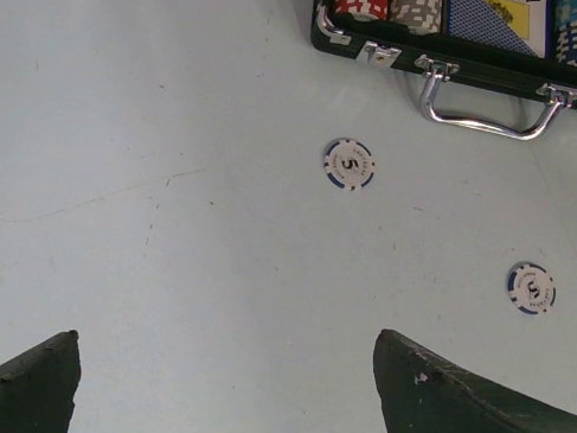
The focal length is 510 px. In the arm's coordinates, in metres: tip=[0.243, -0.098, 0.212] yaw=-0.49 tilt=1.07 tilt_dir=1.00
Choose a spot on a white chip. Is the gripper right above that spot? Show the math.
White chip: pixel (350, 166)
Going straight down, the gripper lands at: (184, 361)
Offset right in the picture ≈ 0.125 m
Offset up in the picture ≈ 0.147 m
Picture right, in the arm's axes = (cos(yaw), sin(yaw)) = (cos(-0.49), sin(-0.49)) = (0.882, -0.471)
Picture up, in the arm's axes = (-sin(yaw), cos(yaw)) = (0.471, 0.882)
Move = offset right × picture right + offset up × picture up = 0.125 × (0.882, -0.471) + 0.147 × (0.471, 0.882) = (0.179, 0.071) m
Target = tip + move = (0.243, -0.098) + (0.179, 0.071) = (0.422, -0.027) m
Length of the move = √(0.179² + 0.071²) = 0.193 m
Lined up (within 0.02 m)? 0.193 ≥ 0.02, so no
